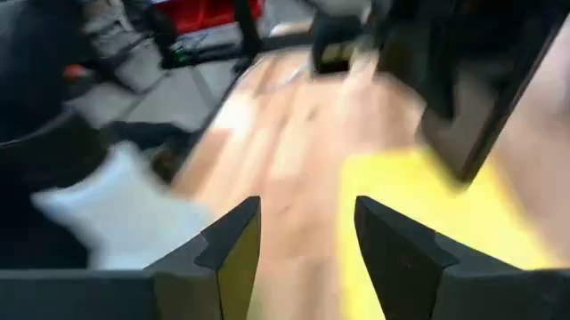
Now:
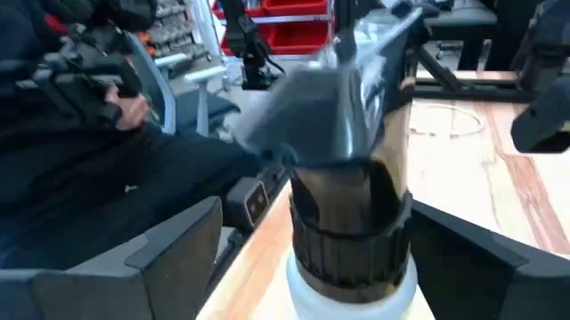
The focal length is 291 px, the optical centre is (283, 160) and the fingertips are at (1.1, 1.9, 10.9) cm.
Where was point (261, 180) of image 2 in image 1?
[163, 148]
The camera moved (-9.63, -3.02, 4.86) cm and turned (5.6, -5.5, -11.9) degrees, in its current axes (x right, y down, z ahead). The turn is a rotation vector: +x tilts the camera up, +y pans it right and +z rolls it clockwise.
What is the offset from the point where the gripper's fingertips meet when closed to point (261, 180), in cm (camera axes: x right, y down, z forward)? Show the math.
Match in image 1: (163, 148)
Lens distortion: small
With the camera's turn undone = (163, 148) rotated by (-5.6, 5.5, 11.9) degrees = (197, 155)
Disparity in x = 197 - 261 = -64 px
Pixels from centre = 197 - 283 = -86 px
Depth = (focal length * move right - pixels from centre * move ahead) / disparity = (291 * (-9.63) - (-86) * 4.86) / (-64) = (-2802.33 - (-417.96)) / (-64) = -2384.37 / (-64) = 37.3 cm
Right of the camera = (x - centre x) * depth / focal length = (261 - 283) * 37.3 / 291 = -2.8 cm
Down from the camera = (y - centre y) * depth / focal length = (180 - 160) * 37.3 / 291 = 2.6 cm
Offset = (right, down, depth) - fingertips = (-2.8, 2.6, 37.3) - (1.1, 1.9, 10.9) = (-3.9, 0.7, 26.4) cm
Between the fingers? no
